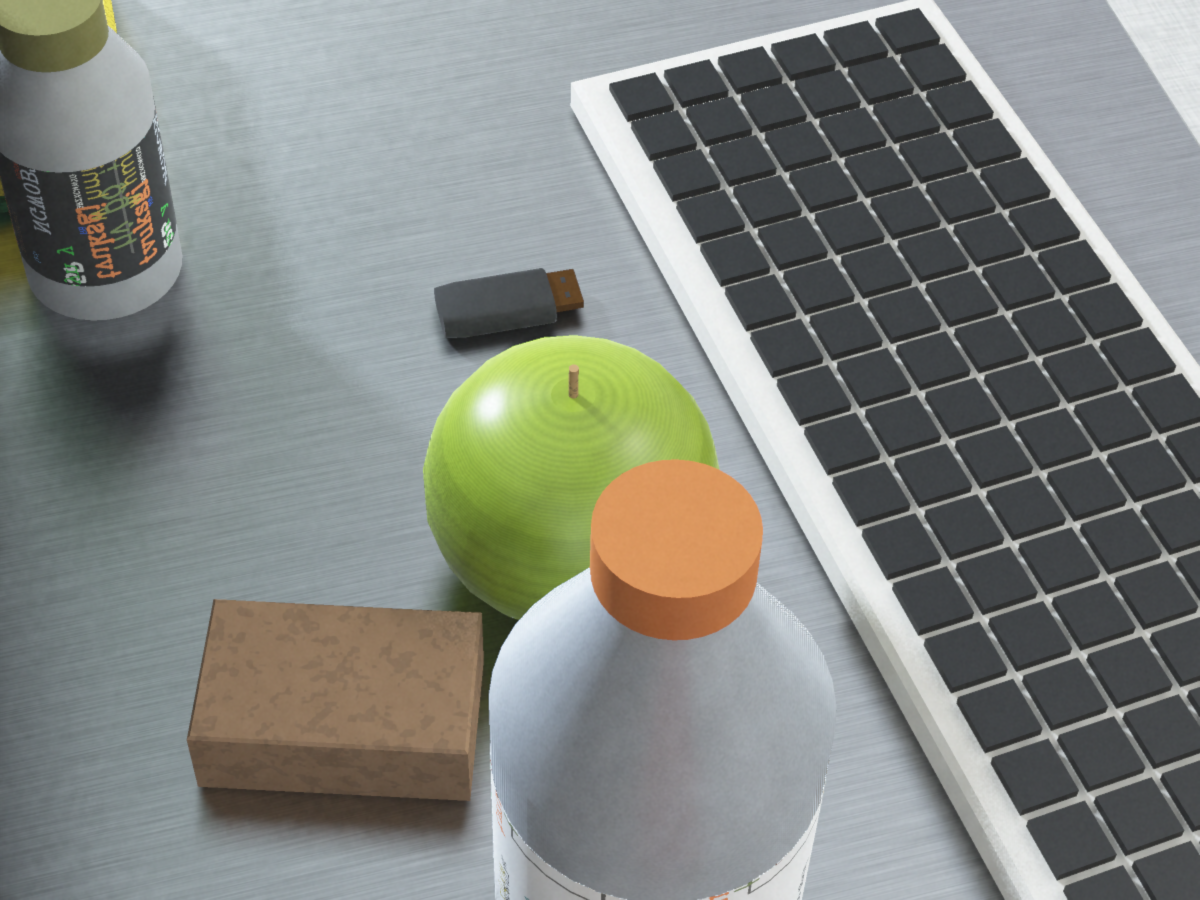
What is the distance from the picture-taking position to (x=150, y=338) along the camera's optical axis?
2.139 feet

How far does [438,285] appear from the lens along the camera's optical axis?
0.67m

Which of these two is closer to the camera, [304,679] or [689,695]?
[689,695]

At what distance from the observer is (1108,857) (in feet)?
1.74

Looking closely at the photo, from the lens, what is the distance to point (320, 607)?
56.3cm

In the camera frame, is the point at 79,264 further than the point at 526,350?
Yes

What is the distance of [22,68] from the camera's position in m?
0.59

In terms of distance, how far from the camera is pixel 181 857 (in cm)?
54.5

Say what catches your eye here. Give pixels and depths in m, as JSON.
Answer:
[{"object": "bottle", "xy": [660, 711], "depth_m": 0.392}, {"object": "plug", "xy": [506, 301], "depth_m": 0.653}]

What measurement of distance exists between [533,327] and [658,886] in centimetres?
27.5

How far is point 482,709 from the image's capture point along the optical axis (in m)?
0.57

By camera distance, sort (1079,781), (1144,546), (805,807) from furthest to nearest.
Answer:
1. (1144,546)
2. (1079,781)
3. (805,807)

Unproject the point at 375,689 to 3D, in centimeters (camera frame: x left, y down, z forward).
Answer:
(5.6, 6.0, 54.8)

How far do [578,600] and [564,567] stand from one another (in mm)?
141

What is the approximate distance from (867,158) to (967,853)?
0.23m

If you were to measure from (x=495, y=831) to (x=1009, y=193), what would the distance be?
0.31m

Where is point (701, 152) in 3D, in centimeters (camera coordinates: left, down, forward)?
(-3.2, -9.3, 68.3)

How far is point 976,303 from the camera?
64.5 centimetres
